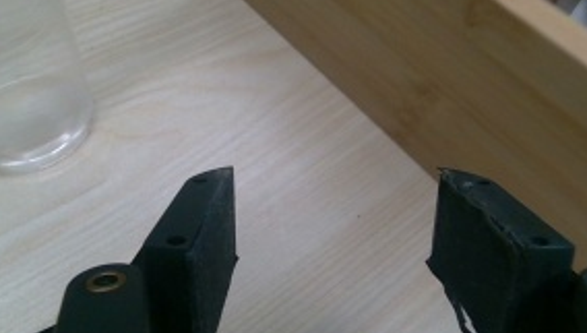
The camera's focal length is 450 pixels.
Q1. Quick one: the spot at (38, 19) or the spot at (85, 218), which is farther out from the camera? Return JSON.
A1. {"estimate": "spot at (85, 218)"}

Q2. How far back from the lens is the spot at (457, 267)? Report lengths in inches. Return JSON.
A2. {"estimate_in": 3.5}

Q3. Which of the box wall at (523, 89) and the spot at (377, 77) is at the front, depth-wise? Return JSON.
A3. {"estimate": "box wall at (523, 89)"}

